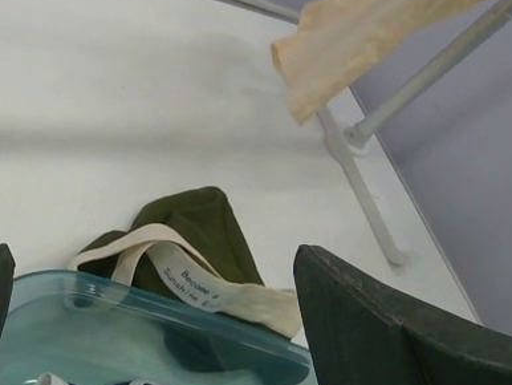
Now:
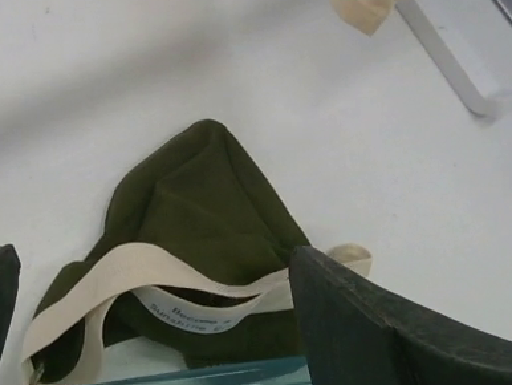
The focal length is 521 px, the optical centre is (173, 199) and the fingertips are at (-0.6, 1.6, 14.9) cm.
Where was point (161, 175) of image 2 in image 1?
[178, 208]
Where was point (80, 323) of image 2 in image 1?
[118, 257]
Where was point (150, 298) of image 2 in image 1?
[168, 260]
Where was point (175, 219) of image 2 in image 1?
[184, 235]
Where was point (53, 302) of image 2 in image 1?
[97, 247]
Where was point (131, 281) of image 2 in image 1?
[163, 237]
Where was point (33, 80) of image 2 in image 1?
[106, 121]
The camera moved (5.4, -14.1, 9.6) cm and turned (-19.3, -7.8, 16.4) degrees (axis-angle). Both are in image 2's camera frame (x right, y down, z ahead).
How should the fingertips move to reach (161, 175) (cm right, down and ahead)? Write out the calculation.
Same point in image 1: (178, 208)
Lens distortion: small
Corrected for the turn = (178, 208) rotated by (19.3, 7.8, -16.4) degrees = (228, 15)
Parallax in y = 15 − 175 = -160 px
Pixels from centre = 15 − 199 = -184 px
Depth = (focal length × move down − pixels from centre × move ahead) / parallax = (521 × (-14.1) − (-184) × 9.6) / (-160) = (-7346.1 − (-1766.4)) / (-160) = -5579.7 / (-160) = 34.9 cm
Right of the camera = (x − centre x) × depth / focal length = (161 − 173) × 34.9 / 521 = -0.8 cm
Down from the camera = (y − centre y) × depth / focal length = (175 − 199) × 34.9 / 521 = -1.6 cm
Offset = (right, down, depth) − fingertips = (-0.8, -1.6, 34.9) − (-0.6, 1.6, 14.9) = (-0.2, -3.2, 20.0) cm
Between the fingers? no
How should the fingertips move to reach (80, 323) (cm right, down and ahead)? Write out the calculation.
Same point in image 1: (118, 257)
Lens distortion: small
Corrected for the turn = (118, 257) rotated by (19.3, 7.8, -16.4) degrees = (182, 85)
Parallax in y = 85 − 323 = -238 px
Pixels from centre = 85 − 199 = -114 px
Depth = (focal length × move down − pixels from centre × move ahead) / parallax = (521 × (-14.1) − (-114) × 9.6) / (-238) = (-7346.1 − (-1094.4)) / (-238) = -6251.7 / (-238) = 26.3 cm
Right of the camera = (x − centre x) × depth / focal length = (80 − 173) × 26.3 / 521 = -4.7 cm
Down from the camera = (y − centre y) × depth / focal length = (323 − 199) × 26.3 / 521 = 6.3 cm
Offset = (right, down, depth) − fingertips = (-4.7, 6.3, 26.3) − (-0.6, 1.6, 14.9) = (-4.1, 4.7, 11.4) cm
Between the fingers? no
